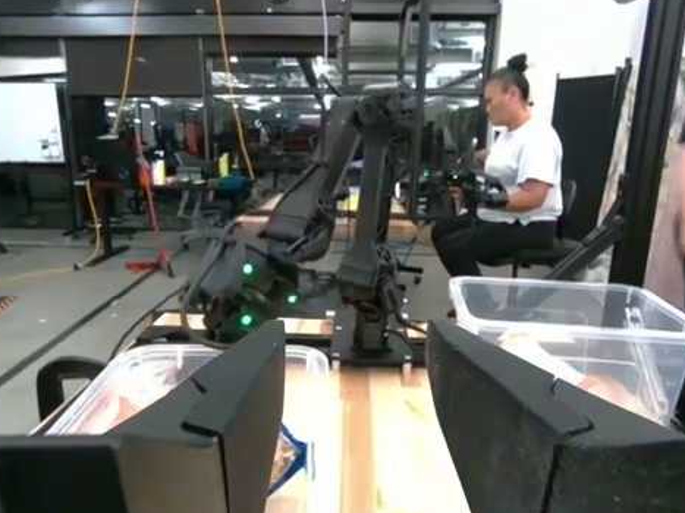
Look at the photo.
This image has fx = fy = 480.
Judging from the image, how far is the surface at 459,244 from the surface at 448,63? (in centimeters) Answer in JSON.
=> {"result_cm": 316.5}
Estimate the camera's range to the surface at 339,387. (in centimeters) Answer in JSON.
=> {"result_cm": 70.4}
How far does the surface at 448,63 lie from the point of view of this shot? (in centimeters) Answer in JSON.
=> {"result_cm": 490.6}
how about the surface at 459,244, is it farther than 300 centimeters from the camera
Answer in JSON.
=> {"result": false}
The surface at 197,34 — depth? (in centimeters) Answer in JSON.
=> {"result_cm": 466.7}
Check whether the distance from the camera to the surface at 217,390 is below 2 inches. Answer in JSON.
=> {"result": false}
